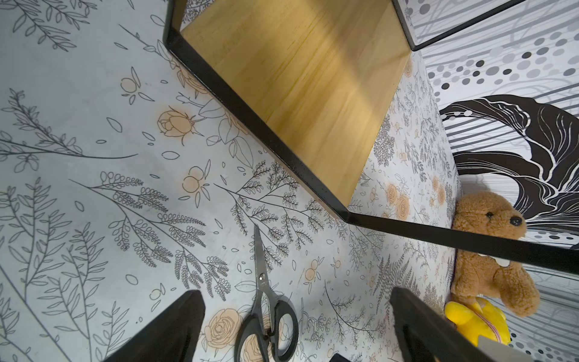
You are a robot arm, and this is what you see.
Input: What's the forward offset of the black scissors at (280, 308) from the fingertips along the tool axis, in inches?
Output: About 2.1 inches
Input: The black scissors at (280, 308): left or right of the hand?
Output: Left
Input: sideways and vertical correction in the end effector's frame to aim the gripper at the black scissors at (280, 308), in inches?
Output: Left by 0.4 inches / down by 3.5 inches
